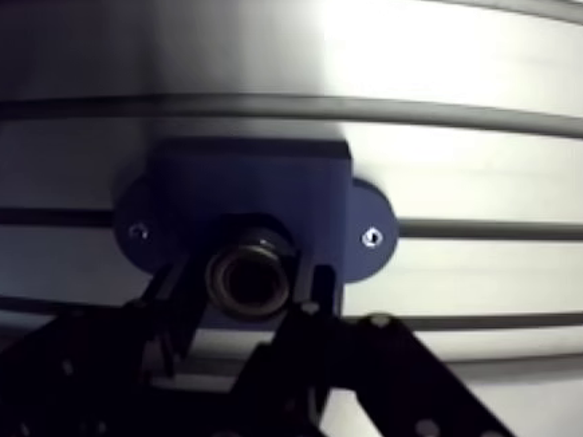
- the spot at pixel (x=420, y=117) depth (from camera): 200 mm
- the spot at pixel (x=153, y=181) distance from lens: 190 mm
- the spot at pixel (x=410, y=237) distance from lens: 218 mm
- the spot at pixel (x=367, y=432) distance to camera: 252 mm
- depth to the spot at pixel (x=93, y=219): 223 mm
